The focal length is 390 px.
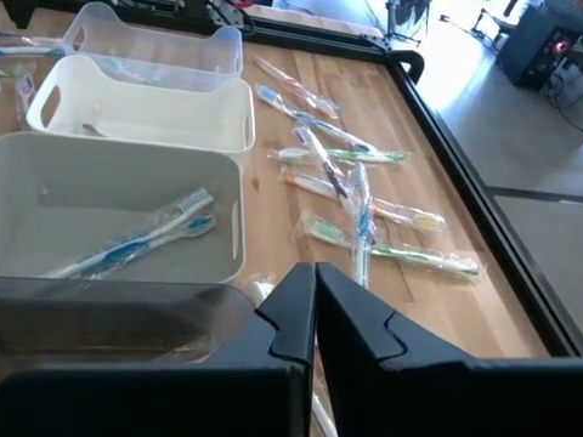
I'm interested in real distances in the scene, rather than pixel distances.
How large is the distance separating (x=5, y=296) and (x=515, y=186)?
7.900ft

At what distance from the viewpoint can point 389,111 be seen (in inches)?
25.32

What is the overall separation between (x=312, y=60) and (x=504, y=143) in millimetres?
2217

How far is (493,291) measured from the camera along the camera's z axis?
424 millimetres

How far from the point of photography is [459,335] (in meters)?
0.375

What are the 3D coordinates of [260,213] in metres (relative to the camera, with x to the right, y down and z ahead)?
(-0.033, -0.006, 0.422)

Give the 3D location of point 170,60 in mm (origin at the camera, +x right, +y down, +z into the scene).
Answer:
(-179, -234, 578)

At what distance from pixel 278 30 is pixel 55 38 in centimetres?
36.8

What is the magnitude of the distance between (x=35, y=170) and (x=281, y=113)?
0.325 meters

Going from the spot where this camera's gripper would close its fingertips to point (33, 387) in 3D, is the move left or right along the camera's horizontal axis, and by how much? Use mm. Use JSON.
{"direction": "left", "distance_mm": 31}

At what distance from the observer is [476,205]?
0.504m

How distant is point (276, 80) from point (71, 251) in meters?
0.411

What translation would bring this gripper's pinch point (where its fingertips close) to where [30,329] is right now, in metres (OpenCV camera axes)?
(-0.188, 0.059, 0.158)

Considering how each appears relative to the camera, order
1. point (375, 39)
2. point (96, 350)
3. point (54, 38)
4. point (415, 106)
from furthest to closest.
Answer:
point (375, 39) > point (415, 106) > point (54, 38) > point (96, 350)

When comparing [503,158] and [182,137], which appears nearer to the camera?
[182,137]

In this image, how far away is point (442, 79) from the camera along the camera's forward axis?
2980 mm

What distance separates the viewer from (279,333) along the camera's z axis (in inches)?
2.64

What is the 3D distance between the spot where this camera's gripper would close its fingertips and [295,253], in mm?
287

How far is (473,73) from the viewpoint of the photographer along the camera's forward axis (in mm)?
3198

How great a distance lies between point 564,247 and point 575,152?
108.5cm

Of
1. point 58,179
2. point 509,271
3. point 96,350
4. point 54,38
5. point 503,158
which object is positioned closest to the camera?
point 96,350

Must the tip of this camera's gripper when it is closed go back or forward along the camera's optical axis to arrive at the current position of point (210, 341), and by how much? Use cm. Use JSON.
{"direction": "forward", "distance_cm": 18.3}

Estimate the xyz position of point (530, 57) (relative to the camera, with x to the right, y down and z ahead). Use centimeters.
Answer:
(184.7, -124.6, 305.1)

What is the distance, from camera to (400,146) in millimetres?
577

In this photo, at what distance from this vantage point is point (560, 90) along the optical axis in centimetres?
314.5

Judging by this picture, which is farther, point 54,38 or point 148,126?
point 54,38

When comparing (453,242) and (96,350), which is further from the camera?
(453,242)
